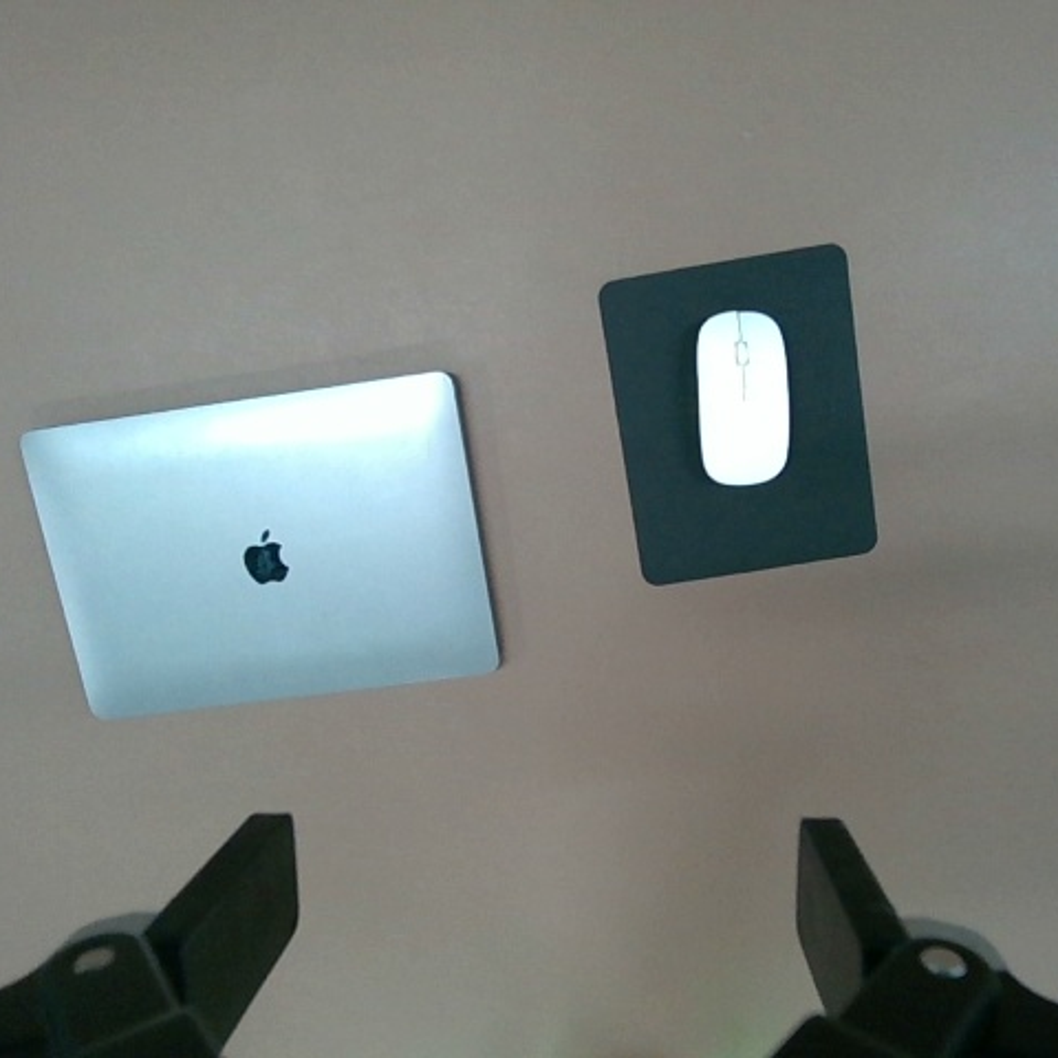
### What does the laptop measure across? I need it in cm. Tell me briefly.
20.9 cm, roughly.

### Is the mouse more than 4 cm in width? Write 1 for yes and 0 for no.
1

### Quick one: the mouse or the laptop, which is bigger? Answer in a sentence.
The laptop is the larger one.

### I'd like the distance from the camera to the laptop. I need it in cm. Tell me briefly.
About 59.0 cm from the camera.

